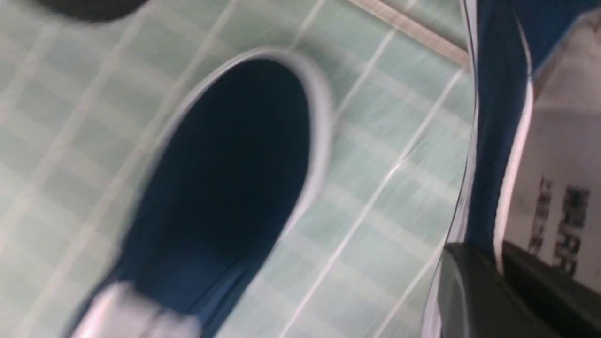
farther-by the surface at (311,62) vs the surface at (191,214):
6.3 cm
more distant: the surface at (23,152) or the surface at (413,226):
the surface at (23,152)
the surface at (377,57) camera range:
27.6 cm
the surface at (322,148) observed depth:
27.7 cm
